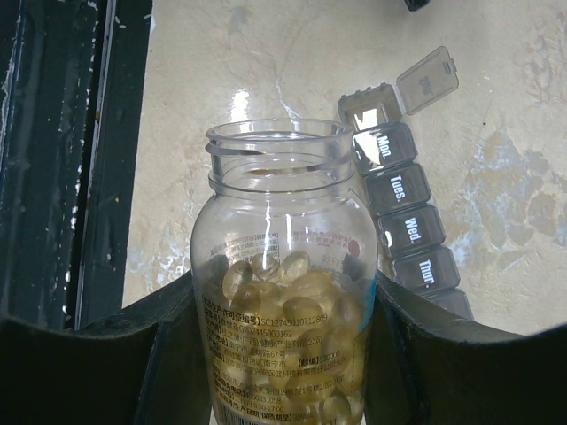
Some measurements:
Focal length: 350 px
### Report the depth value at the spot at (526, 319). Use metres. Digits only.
0.235

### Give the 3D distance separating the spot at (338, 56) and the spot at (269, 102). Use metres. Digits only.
0.062

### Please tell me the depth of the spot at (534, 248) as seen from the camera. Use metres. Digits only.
0.238

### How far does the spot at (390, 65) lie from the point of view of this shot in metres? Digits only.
0.255

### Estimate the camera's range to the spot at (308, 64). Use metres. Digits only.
0.259

